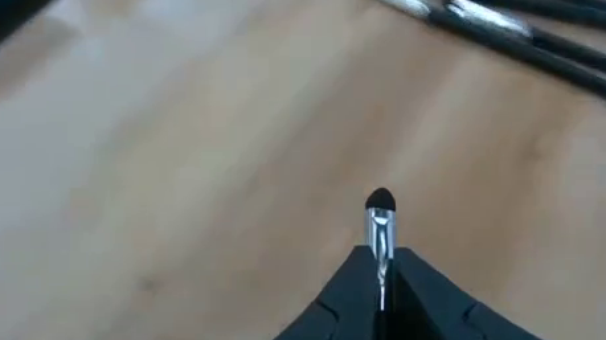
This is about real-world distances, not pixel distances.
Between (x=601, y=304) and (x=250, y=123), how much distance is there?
0.377ft

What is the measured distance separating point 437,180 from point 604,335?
0.059m

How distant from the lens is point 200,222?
0.124 m

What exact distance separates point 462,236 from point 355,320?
61 millimetres

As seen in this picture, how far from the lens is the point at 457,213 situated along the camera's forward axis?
0.119m

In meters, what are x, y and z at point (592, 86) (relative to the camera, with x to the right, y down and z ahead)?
(0.102, -0.030, 0.144)

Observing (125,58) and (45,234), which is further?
(125,58)

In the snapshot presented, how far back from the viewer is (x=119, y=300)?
4.41 inches

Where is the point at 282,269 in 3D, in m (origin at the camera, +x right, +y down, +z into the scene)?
(-0.005, 0.026, 0.114)

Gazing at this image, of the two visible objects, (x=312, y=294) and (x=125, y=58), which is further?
(x=125, y=58)

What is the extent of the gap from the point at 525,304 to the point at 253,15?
0.480 feet

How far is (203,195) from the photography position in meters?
0.130

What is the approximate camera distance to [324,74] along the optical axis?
15.7cm

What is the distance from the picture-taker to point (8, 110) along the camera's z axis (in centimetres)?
15.6

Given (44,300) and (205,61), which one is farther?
(205,61)

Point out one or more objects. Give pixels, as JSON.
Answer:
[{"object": "silver ferrule", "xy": [381, 236]}]

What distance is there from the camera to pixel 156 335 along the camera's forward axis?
106 mm

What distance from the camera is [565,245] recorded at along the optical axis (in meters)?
0.111
